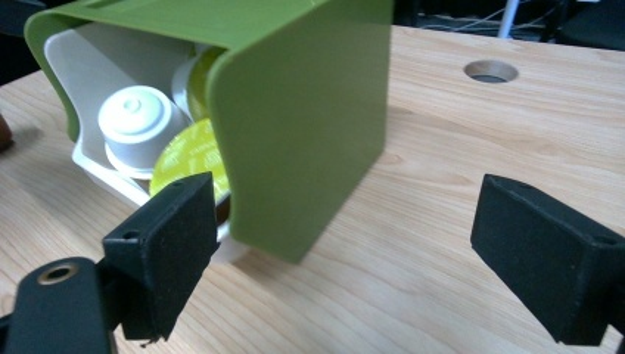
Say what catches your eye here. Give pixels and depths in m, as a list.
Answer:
- green wall (310,126): 0.147 m
- yellow-lidded capsule (187,158): 0.148 m

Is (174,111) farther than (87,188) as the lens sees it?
No

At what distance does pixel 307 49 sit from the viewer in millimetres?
127

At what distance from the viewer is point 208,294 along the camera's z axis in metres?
0.181

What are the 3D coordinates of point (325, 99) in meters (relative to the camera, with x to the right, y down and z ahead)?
(0.006, -0.036, 0.150)

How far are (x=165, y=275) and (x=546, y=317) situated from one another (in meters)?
0.083

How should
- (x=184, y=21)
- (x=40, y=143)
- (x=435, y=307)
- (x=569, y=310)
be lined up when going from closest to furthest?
(x=569, y=310), (x=184, y=21), (x=435, y=307), (x=40, y=143)

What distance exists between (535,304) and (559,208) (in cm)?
2.3

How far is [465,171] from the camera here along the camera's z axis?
22.7 cm

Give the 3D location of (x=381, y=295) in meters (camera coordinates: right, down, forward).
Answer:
(0.037, 0.063, 0.170)

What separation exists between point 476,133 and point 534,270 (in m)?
0.203

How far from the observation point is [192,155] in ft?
0.483

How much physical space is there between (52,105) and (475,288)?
47.1 cm

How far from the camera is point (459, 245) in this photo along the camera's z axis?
0.185 meters

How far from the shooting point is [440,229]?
0.194m

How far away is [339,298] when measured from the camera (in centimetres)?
17.1

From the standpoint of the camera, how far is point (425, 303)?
16.4 cm

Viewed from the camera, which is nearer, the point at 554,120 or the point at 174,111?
the point at 174,111
